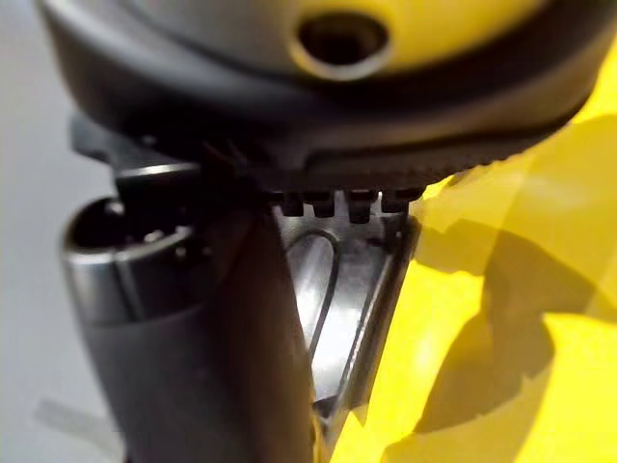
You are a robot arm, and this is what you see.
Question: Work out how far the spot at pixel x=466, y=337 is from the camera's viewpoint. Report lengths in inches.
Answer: 5.3 inches.

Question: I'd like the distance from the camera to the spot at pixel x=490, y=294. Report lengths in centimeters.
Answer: 13.6 centimeters.

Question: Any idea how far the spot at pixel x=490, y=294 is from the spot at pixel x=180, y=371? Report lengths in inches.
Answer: 5.3 inches.

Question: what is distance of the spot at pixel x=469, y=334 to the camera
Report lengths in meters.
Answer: 0.135 meters.

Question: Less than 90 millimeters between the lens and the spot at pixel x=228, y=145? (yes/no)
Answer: Yes.

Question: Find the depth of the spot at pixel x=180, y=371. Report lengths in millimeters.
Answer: 53 millimeters.

